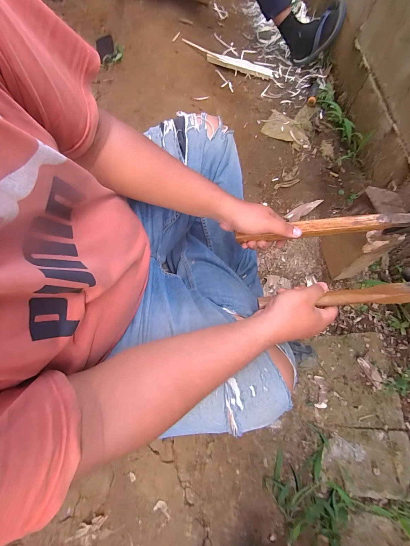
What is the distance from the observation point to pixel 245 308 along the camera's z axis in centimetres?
45.6

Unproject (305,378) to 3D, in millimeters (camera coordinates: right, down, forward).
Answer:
(244, 250, 633)

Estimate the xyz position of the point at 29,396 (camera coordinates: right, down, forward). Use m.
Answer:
(-0.162, 0.112, 0.245)

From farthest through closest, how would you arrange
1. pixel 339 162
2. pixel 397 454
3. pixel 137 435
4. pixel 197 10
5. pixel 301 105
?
pixel 197 10 → pixel 301 105 → pixel 339 162 → pixel 397 454 → pixel 137 435

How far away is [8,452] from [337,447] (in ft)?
2.056

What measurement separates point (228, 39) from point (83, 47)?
1057mm

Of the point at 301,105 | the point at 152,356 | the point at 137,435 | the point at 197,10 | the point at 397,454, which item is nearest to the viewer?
the point at 137,435

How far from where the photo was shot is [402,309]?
25.44 inches

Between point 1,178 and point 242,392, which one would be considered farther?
point 242,392

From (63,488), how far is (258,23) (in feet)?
5.096

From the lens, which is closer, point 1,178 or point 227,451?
point 1,178

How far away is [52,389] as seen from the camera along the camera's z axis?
0.269 metres

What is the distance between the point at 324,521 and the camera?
21.28 inches

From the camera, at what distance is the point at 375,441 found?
57.7 centimetres

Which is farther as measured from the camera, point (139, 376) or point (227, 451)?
point (227, 451)

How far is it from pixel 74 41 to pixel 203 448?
2.455 ft

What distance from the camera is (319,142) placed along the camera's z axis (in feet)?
2.796

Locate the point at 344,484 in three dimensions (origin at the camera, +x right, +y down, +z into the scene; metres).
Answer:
(0.292, 0.436, 0.559)

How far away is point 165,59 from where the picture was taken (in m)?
0.929

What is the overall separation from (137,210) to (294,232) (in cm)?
28.9

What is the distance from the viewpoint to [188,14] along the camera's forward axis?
40.66 inches

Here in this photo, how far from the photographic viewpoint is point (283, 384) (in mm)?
394

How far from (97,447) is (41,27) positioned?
17.17 inches
